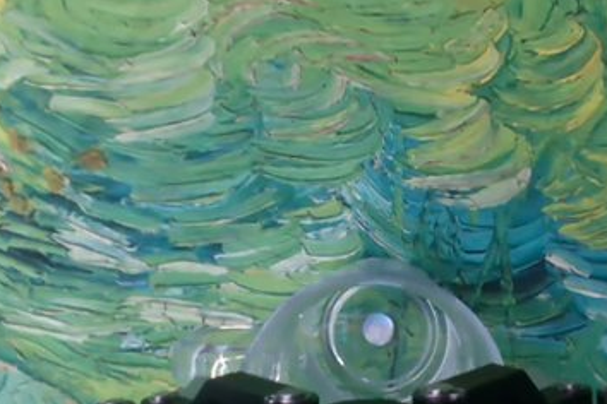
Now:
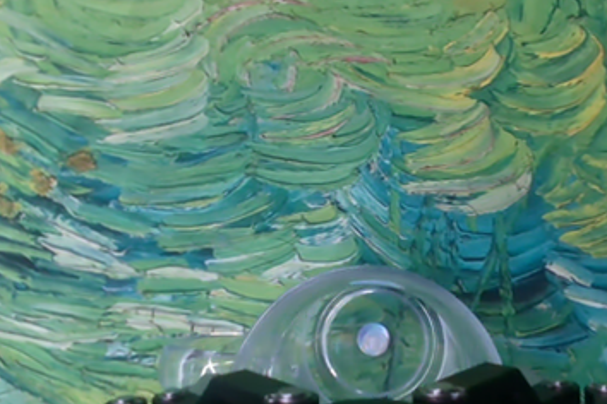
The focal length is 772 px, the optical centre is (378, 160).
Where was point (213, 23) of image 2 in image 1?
[218, 23]
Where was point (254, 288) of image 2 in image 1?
[262, 281]
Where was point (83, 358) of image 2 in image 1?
[98, 350]
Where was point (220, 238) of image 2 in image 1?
[229, 233]
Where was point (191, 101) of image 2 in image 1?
[198, 101]
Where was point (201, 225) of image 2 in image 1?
[210, 220]
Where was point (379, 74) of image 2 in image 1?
[382, 72]
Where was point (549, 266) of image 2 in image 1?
[548, 257]
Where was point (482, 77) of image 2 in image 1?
[482, 74]
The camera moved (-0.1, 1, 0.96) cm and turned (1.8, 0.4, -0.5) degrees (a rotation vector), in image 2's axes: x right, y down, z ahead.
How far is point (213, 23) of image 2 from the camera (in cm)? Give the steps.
In image 1: (218, 23)
Lens distortion: small
Without the rotation = (218, 23) rotated by (-1.8, -0.4, 0.5) degrees = (214, 46)
Parallax in y = 46 - 23 = 23 px
Pixels from centre = 46 - 160 = -114 px
Depth = (focal length * move down - pixels from centre * move ahead) / parallax = (772 * 1 - (-114) * 0.96) / 23 = (772 - (-109.44)) / 23 = 881.44 / 23 = 38.3 cm
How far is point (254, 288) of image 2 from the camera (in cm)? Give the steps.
In image 1: (262, 281)
Lens distortion: small
Without the rotation = (262, 281) rotated by (-1.8, -0.4, 0.5) degrees = (255, 305)
Parallax in y = 305 - 288 = 17 px
Pixels from centre = 305 - 160 = 145 px
Depth = (focal length * move down - pixels from centre * move ahead) / parallax = (772 * 1 - 145 * 0.96) / 17 = (772 - 139.2) / 17 = 632.8 / 17 = 37.2 cm
